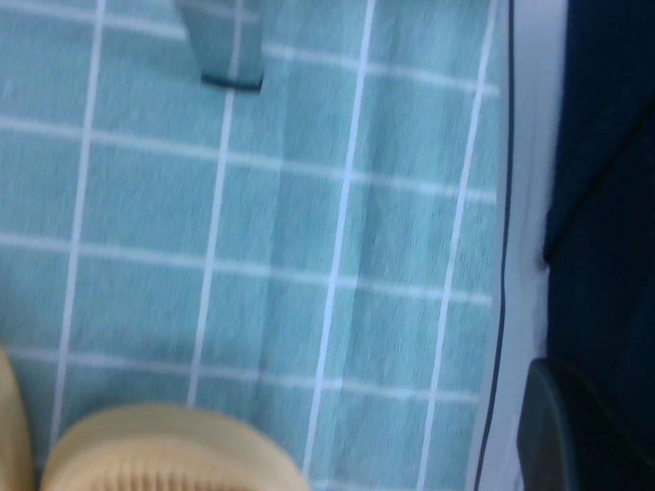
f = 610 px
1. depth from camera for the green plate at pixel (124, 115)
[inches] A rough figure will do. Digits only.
No green plate visible
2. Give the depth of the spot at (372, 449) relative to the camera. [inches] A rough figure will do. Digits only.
10
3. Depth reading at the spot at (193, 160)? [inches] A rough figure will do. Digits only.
9
